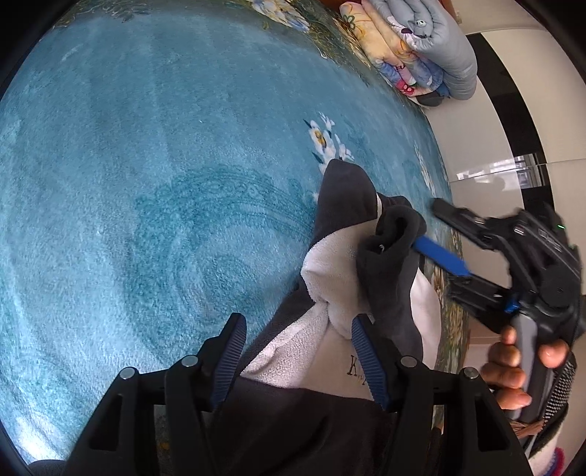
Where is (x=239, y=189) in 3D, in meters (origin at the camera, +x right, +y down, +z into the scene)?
(-0.048, -0.057, 0.181)

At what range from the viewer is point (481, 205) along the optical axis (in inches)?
44.45

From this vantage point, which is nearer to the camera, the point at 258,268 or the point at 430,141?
the point at 258,268

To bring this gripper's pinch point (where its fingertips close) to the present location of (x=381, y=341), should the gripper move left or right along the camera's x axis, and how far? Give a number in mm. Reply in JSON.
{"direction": "right", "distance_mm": 38}

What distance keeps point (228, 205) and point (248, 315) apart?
0.291ft

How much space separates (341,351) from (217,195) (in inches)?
7.68

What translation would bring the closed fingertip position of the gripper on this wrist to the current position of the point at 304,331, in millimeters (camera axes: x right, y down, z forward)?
(7, 27, 49)

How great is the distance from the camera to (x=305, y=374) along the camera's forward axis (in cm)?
17.9

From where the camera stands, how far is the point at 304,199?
0.236 m

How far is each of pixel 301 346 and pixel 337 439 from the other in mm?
139

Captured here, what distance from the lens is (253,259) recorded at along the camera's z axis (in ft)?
0.594

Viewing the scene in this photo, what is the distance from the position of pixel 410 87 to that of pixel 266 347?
1158 mm

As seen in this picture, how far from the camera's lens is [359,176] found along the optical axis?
0.239m

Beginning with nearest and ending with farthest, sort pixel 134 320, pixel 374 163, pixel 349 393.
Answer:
pixel 134 320 < pixel 349 393 < pixel 374 163

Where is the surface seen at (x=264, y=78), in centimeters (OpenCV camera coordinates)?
(-4.0, -22.9, 21.9)

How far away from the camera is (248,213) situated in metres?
0.184

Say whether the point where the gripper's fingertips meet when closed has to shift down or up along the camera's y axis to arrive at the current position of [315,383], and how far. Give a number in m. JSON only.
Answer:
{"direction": "down", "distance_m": 0.085}

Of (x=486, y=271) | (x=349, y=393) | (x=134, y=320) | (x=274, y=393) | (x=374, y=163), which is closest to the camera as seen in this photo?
(x=134, y=320)

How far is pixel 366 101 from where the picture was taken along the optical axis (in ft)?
1.391

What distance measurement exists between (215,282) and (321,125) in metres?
0.264

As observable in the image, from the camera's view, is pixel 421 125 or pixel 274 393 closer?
pixel 274 393

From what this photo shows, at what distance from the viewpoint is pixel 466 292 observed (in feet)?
0.560

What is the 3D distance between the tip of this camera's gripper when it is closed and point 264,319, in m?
0.058

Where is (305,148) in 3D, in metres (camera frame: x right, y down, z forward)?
(0.011, -0.132, 0.251)

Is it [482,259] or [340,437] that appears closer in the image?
[340,437]

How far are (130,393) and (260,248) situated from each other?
0.491 feet

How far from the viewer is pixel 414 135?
2.269ft
